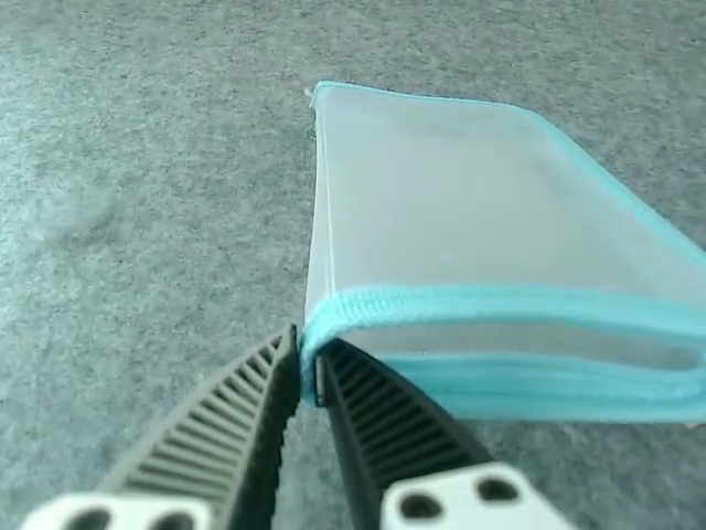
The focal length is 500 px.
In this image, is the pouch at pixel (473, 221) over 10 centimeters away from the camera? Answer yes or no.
Yes.
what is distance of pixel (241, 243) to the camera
23.5 centimeters.
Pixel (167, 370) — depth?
20.4 centimeters.
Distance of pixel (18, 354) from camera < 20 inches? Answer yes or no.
Yes.
